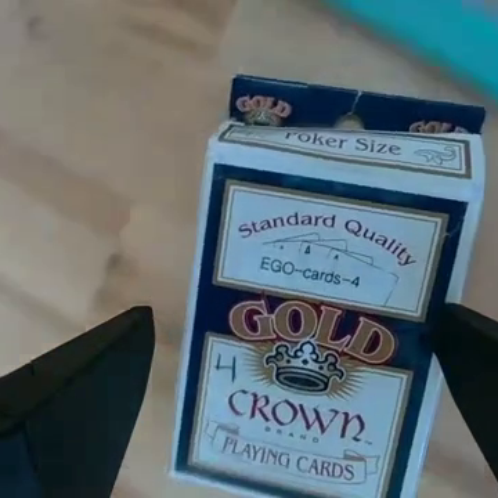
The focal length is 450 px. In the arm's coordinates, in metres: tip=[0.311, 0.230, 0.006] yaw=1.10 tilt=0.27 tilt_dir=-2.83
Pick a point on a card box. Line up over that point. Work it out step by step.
Card box: at (325, 345)
Where the gripper would land: (305, 327)
Gap right in the image ≈ 0.005 m
Gap up in the image ≈ -0.002 m
Image right, in the arm's axes = (cos(yaw), sin(yaw)) = (cos(1.10), sin(1.10)) = (0.454, 0.891)
Image up, in the arm's axes = (-sin(yaw), cos(yaw)) = (-0.891, 0.454)
Move = gap right × image right + gap up × image up = 0.005 × (0.454, 0.891) + (-0.002) × (-0.891, 0.454) = (0.004, 0.004) m
Goal = tip + move = (0.311, 0.230) + (0.004, 0.004) = (0.315, 0.234) m
Length of the move = √(0.004² + 0.004²) = 0.006 m
Lined up already (within 0.02 m)? 0.006 < 0.02, so yes
